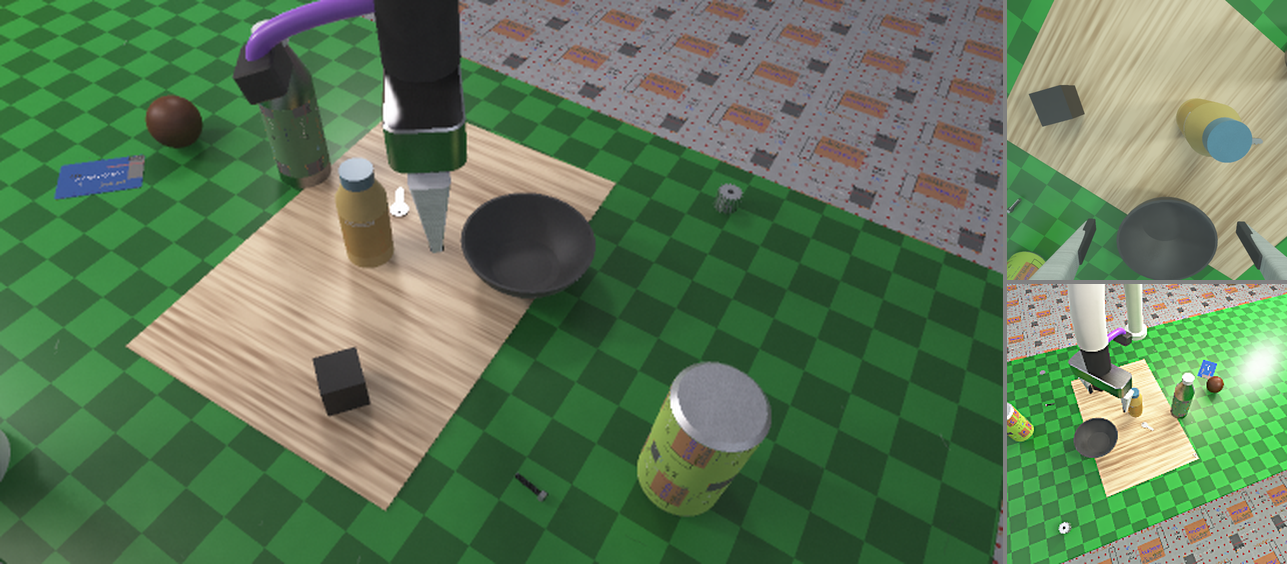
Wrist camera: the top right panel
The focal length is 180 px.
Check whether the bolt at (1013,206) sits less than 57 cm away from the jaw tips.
yep
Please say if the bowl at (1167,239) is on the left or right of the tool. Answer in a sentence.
In the photo, the bowl at (1167,239) is found to the right of the gripper.
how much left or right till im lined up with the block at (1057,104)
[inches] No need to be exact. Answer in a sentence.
To line the gripper up with the block at (1057,104), it needs to move 4 in left.
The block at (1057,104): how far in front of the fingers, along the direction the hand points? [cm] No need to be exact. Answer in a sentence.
The axial distance from the jaws to the block at (1057,104) is 7 cm.
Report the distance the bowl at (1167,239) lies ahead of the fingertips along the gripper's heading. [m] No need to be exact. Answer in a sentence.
Along the gripper's pointing direction, the bowl at (1167,239) lies ahead of the fingertips by 0.11 m.
